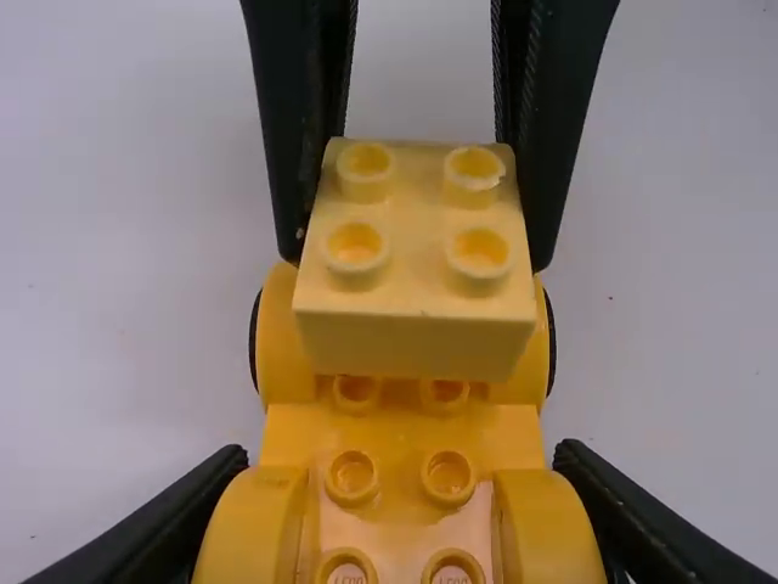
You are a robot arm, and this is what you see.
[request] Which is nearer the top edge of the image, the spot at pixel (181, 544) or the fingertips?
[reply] The fingertips are nearer the top of the image than the spot at pixel (181, 544).
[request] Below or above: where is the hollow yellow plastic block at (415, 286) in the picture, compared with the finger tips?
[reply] In the picture, the hollow yellow plastic block at (415, 286) is above the finger tips.
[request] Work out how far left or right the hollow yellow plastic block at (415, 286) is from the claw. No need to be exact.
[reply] The horizontal offset in the image from the tool tip to the hollow yellow plastic block at (415, 286) is 2 millimeters to the right.
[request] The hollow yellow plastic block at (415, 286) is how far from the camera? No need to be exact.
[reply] The distance between the lens and the hollow yellow plastic block at (415, 286) is 68 millimeters.
